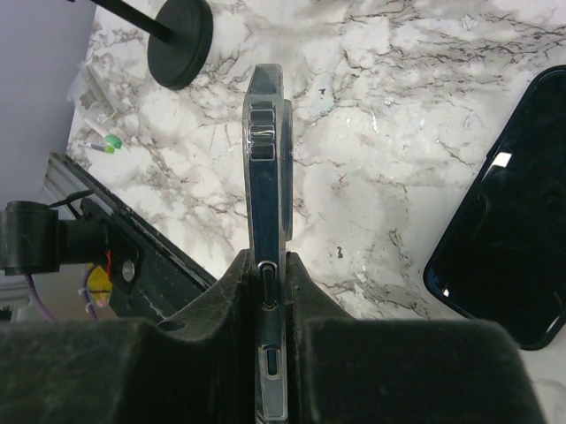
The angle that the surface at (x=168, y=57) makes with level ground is 4 degrees.
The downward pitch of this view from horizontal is 52 degrees.
